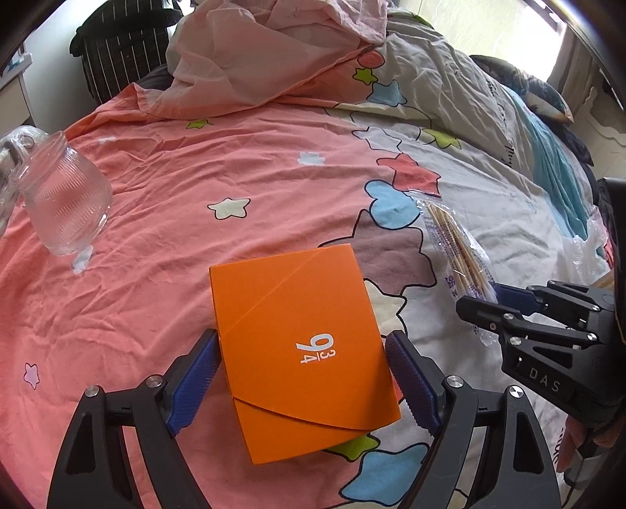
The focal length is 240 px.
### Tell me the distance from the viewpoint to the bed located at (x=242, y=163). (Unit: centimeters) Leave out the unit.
20.8

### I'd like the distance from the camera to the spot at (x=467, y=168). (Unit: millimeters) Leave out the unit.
272

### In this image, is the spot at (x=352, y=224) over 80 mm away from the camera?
yes

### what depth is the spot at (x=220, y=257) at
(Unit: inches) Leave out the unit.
6.5

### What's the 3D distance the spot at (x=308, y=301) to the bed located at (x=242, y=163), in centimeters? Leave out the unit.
16.1

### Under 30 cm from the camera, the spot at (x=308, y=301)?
yes

